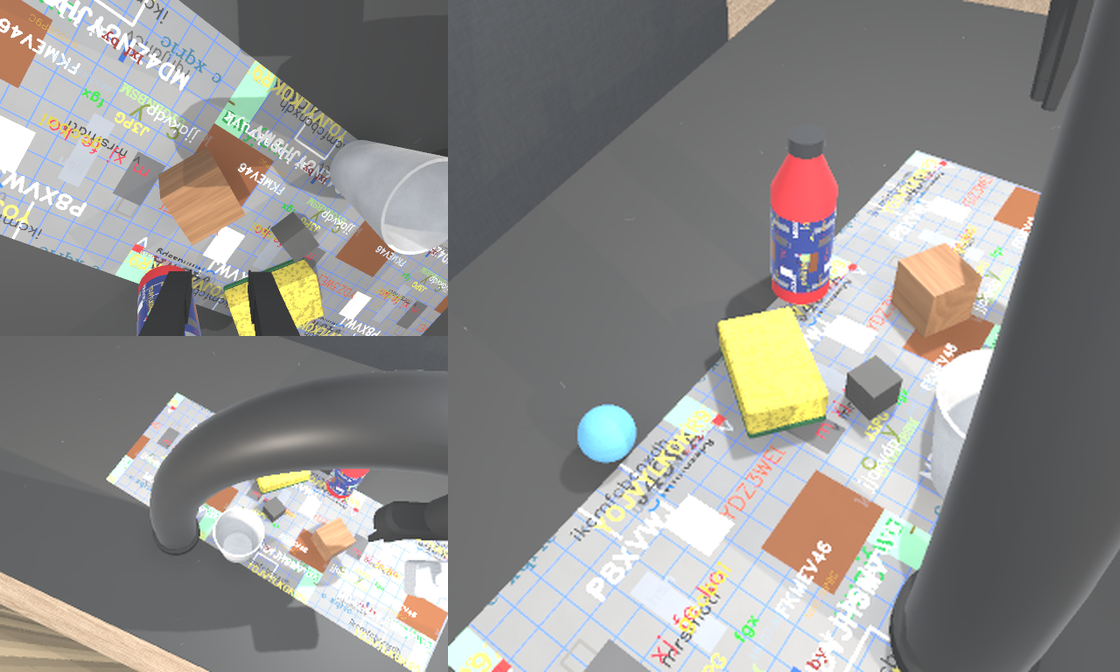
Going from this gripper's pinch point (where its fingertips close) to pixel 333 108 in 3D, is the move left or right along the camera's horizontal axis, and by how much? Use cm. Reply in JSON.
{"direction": "right", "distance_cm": 10.9}

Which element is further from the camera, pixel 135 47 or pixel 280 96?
pixel 280 96

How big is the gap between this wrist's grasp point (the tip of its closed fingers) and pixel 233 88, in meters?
0.207

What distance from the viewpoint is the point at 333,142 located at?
0.321 meters

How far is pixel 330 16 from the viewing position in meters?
0.275

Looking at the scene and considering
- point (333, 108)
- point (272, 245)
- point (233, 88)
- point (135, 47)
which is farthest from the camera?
point (272, 245)

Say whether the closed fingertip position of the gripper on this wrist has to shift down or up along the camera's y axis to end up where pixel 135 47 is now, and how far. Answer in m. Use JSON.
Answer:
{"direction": "up", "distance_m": 0.134}

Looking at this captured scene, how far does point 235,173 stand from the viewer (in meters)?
0.308

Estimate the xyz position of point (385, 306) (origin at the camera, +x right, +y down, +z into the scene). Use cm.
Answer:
(22.6, 19.4, 43.4)

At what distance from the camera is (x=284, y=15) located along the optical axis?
26.6cm

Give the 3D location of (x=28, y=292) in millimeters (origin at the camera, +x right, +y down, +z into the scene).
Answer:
(-191, 122, 303)

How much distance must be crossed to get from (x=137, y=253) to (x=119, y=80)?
0.170m

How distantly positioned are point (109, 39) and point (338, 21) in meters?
0.199

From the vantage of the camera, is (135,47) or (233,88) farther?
(233,88)

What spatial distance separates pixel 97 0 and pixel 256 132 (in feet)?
0.552

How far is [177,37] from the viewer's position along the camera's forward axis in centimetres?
25.3

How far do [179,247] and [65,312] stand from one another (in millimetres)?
135

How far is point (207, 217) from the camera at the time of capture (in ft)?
0.847

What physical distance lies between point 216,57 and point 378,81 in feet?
0.544

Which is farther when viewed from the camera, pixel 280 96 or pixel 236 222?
pixel 236 222

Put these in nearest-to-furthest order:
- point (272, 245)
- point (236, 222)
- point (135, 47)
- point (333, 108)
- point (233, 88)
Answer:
point (135, 47) → point (233, 88) → point (333, 108) → point (236, 222) → point (272, 245)

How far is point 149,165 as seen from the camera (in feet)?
0.936

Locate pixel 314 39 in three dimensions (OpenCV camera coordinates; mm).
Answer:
(81, -115, 279)

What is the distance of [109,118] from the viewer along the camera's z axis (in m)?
0.263

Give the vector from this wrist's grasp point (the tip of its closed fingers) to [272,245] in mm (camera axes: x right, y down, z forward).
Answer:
(56, 51, 249)

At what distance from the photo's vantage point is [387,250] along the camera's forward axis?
396 mm

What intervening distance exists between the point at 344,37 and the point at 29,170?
0.301m
